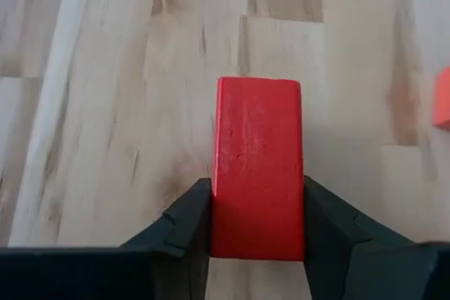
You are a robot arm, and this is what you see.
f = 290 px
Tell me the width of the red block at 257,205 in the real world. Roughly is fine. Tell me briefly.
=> Something like 3 cm.
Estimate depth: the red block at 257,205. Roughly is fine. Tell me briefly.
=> About 9 cm from the camera.
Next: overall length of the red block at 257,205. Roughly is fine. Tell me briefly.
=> About 6 cm.
